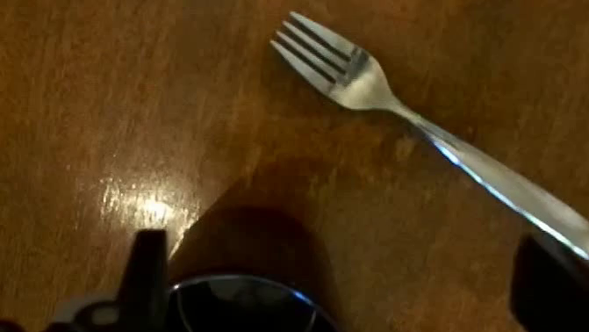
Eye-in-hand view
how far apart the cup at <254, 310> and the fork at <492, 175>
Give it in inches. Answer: 4.6 in
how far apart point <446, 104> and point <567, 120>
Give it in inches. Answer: 2.0 in
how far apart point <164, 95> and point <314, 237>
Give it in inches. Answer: 3.7 in
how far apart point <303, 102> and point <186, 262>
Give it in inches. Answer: 4.0 in
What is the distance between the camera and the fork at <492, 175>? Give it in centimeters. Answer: 28.8 cm
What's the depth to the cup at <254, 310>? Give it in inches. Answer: 11.3 in
